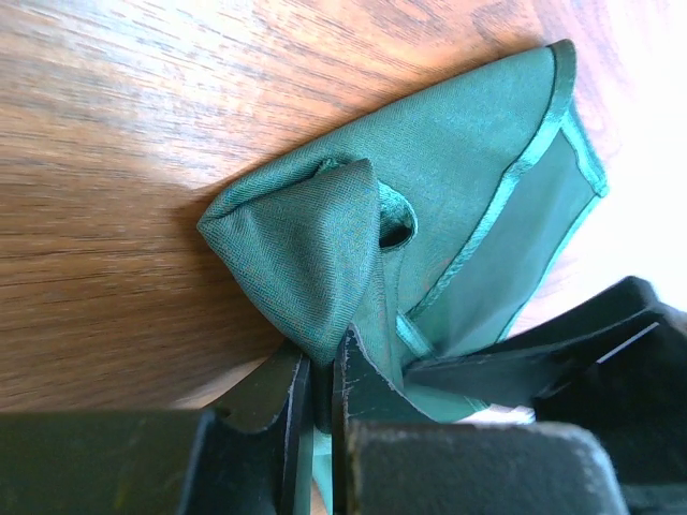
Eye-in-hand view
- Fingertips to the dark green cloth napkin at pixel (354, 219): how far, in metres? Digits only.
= 0.050
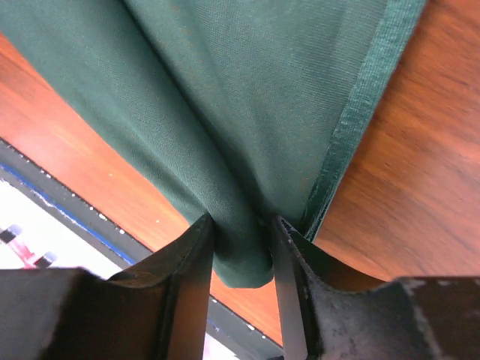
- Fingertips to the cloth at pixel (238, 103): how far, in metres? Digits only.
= 0.063
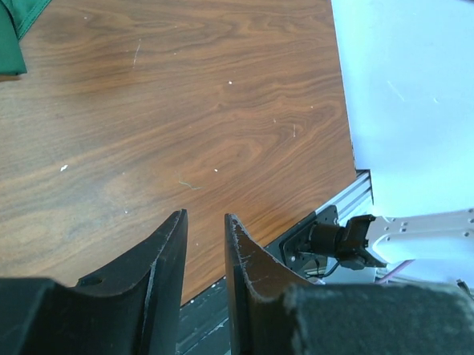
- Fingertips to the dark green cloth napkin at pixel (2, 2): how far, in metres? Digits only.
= 0.278
